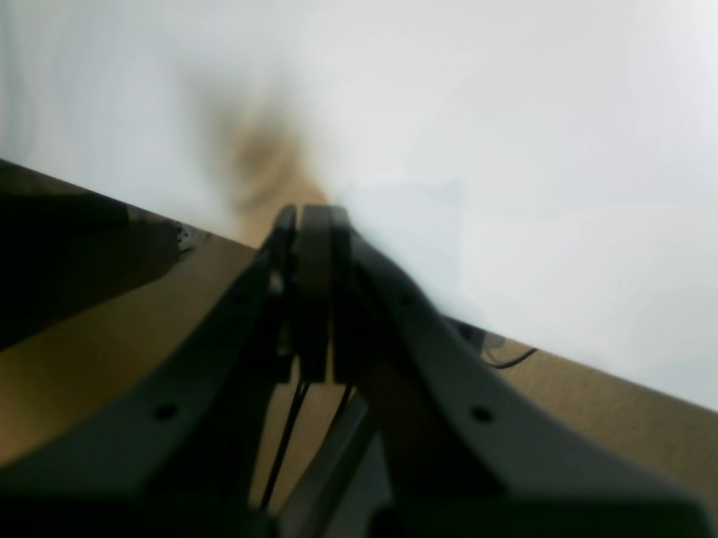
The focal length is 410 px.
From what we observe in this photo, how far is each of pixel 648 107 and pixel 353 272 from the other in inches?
3.09

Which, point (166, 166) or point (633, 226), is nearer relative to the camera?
point (633, 226)

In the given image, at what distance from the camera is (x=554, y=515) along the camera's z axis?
40 millimetres

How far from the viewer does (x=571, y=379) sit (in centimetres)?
91.2

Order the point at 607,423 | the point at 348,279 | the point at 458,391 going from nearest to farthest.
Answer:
the point at 458,391 < the point at 348,279 < the point at 607,423

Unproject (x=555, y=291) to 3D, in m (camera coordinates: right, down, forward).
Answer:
(0.055, 0.006, 0.122)

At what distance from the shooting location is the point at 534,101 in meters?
0.108

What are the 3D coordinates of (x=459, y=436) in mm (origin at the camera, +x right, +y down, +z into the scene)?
(13, 22, 56)

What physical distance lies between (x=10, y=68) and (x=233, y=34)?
121 mm

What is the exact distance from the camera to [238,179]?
14.6 cm

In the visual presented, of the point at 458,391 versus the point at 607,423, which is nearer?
the point at 458,391

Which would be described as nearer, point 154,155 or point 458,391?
point 458,391

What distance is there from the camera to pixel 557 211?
11.4cm

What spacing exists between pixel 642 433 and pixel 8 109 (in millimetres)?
1117

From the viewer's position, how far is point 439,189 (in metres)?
0.123

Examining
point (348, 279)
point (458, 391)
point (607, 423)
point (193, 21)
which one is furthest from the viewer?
point (607, 423)

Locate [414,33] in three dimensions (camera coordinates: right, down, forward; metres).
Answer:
(0.015, -0.063, 0.111)

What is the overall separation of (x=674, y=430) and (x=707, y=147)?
39.81 inches

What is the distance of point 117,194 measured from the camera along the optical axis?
0.170m

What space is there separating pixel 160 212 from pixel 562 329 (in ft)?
0.502

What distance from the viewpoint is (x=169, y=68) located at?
0.459ft

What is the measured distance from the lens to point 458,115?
0.376 feet

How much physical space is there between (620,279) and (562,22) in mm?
66
